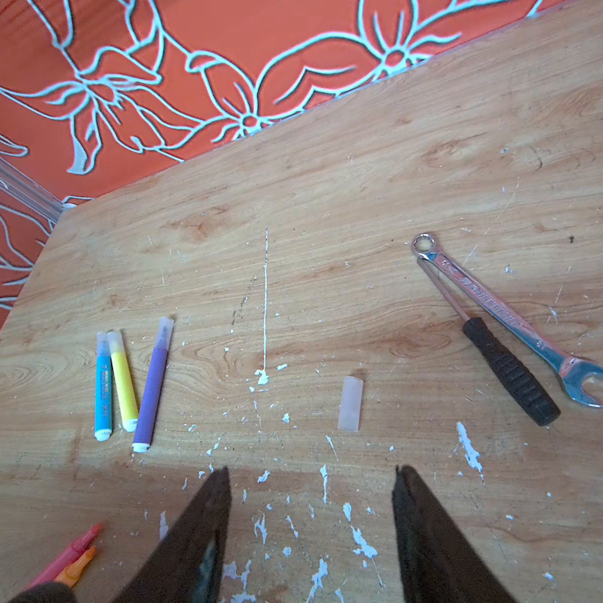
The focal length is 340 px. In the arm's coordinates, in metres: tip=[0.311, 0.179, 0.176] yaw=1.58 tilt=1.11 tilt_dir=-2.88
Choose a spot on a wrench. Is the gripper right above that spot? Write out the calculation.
Wrench: pixel (515, 318)
Going straight down, the gripper lands at: (424, 508)
Offset right in the image ≈ 0.084 m
Offset up in the image ≈ 0.105 m
Image right, in the arm's axes = (cos(yaw), sin(yaw)) = (cos(1.58), sin(1.58)) = (-0.009, 1.000)
Image up, in the arm's axes = (-sin(yaw), cos(yaw)) = (-1.000, -0.009)
Move = offset right * image right + offset up * image up = 0.084 * (-0.009, 1.000) + 0.105 * (-1.000, -0.009) = (-0.106, 0.083) m
New position = tip + move = (0.311, 0.179) + (-0.106, 0.083) = (0.205, 0.262) m
Distance to move = sqrt((-0.106)^2 + 0.083^2) = 0.135 m
Lined up (within 0.02 m)? 0.135 >= 0.02, so no
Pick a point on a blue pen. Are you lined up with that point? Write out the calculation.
Blue pen: pixel (104, 386)
Going straight down, the gripper lands at: (424, 508)
Offset right in the image ≈ -0.331 m
Offset up in the image ≈ 0.121 m
Image right, in the arm's axes = (cos(yaw), sin(yaw)) = (cos(1.58), sin(1.58)) = (-0.009, 1.000)
Image up, in the arm's axes = (-sin(yaw), cos(yaw)) = (-1.000, -0.009)
Move = offset right * image right + offset up * image up = -0.331 * (-0.009, 1.000) + 0.121 * (-1.000, -0.009) = (-0.118, -0.332) m
New position = tip + move = (0.311, 0.179) + (-0.118, -0.332) = (0.193, -0.153) m
Distance to move = sqrt((-0.118)^2 + (-0.332)^2) = 0.352 m
Lined up (within 0.02 m)? 0.352 >= 0.02, so no
